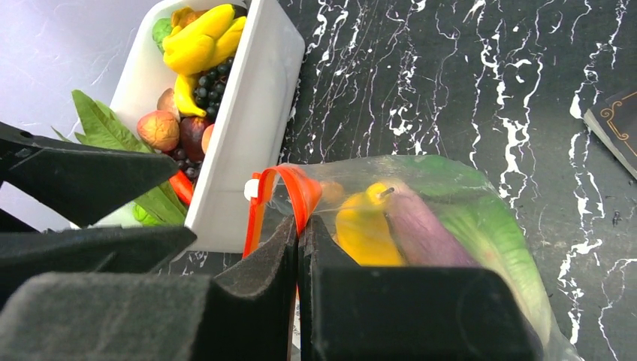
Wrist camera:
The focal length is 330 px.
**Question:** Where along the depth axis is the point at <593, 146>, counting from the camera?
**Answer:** 30.5cm

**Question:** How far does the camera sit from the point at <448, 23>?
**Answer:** 42.6cm

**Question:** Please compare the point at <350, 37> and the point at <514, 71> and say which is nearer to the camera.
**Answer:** the point at <514, 71>

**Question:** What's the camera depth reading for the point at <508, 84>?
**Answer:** 36.3cm

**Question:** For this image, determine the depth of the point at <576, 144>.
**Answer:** 31.3cm

